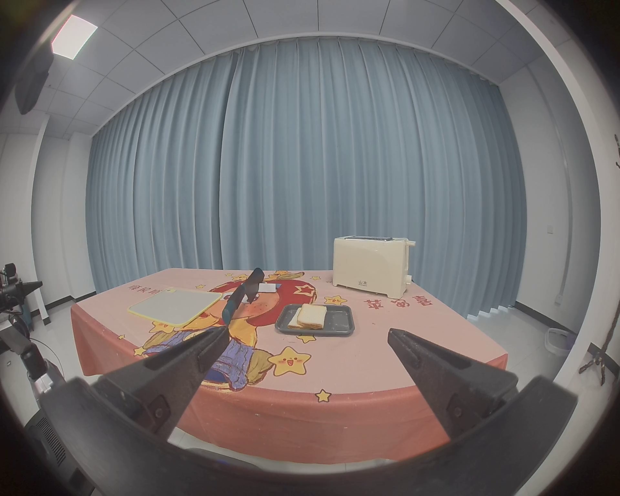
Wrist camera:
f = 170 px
Operator: What would the toaster near (371,264) measure tip to tip?
Robot: 0.226 m.
Operator: The toaster near (371,264) less wide than 0.07 m?
Robot: No.
Operator: Tell me how far it is between the toaster near (371,264) and the dark grey tray near (339,317).
Robot: 0.185 m.
Operator: Which is more close to camera, the dark grey tray near (339,317) or the toaster near (371,264)?
Robot: The dark grey tray.
